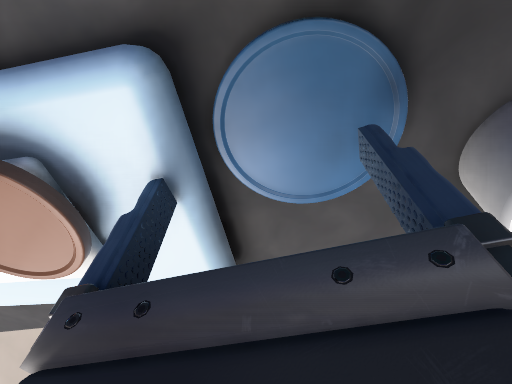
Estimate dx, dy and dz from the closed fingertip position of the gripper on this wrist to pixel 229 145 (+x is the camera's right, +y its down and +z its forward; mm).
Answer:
(-19, -17, 19)

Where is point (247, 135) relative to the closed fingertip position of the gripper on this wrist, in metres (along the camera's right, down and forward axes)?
(-0.007, -0.022, 0.014)

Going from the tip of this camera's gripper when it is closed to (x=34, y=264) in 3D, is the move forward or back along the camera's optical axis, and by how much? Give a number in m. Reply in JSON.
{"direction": "forward", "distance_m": 0.027}

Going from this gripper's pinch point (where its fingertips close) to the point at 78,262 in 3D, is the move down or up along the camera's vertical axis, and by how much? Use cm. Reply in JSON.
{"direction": "down", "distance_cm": 5.9}

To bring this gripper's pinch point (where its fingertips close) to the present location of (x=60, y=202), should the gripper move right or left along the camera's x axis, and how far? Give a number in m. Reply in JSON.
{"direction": "left", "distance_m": 0.110}

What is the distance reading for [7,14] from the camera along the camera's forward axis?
0.143m

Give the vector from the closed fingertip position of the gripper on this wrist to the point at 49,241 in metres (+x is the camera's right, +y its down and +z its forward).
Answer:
(-0.129, 0.044, 0.012)

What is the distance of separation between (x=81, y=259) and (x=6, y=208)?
49 millimetres

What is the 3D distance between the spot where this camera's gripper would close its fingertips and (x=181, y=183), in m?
0.048

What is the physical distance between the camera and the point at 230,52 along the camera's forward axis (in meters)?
0.147

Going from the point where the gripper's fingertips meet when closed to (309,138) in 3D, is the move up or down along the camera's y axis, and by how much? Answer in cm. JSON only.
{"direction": "up", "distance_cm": 2.0}

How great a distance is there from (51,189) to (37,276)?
0.266ft

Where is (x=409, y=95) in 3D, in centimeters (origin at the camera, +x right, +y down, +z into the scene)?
(8.9, -5.6, 15.5)

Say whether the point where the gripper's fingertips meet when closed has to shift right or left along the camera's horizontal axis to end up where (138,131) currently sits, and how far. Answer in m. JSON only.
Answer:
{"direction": "left", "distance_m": 0.063}

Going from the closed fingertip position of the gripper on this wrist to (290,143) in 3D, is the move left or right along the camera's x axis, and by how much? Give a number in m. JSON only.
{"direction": "right", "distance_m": 0.020}

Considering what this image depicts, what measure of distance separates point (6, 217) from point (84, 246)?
0.044 metres

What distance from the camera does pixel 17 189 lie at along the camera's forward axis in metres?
0.142

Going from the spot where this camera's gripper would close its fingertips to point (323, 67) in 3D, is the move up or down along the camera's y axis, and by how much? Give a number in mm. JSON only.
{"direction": "up", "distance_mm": 53}

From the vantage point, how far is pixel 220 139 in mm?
169

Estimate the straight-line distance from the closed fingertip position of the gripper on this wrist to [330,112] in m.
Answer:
0.053
